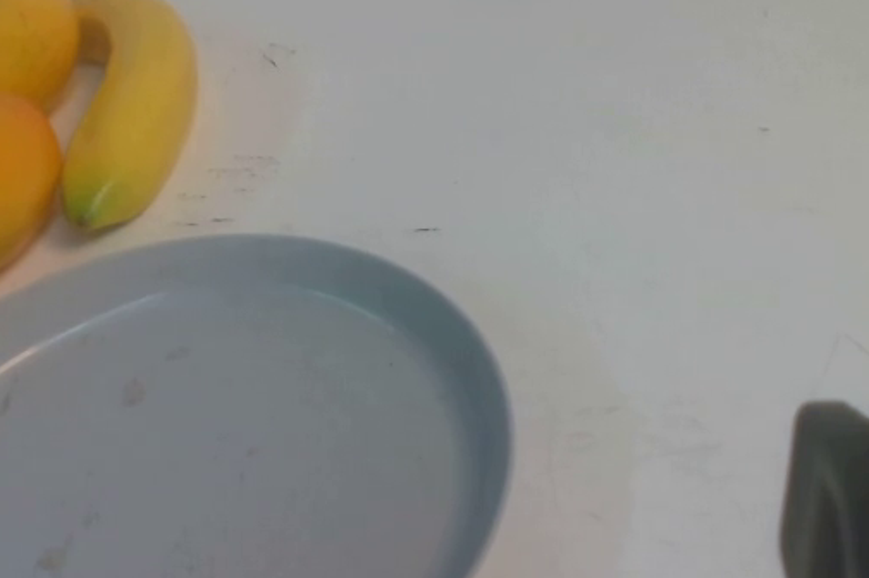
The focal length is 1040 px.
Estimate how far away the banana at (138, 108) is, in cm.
38.1
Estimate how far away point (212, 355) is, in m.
0.31
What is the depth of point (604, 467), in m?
0.27
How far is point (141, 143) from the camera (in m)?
0.36
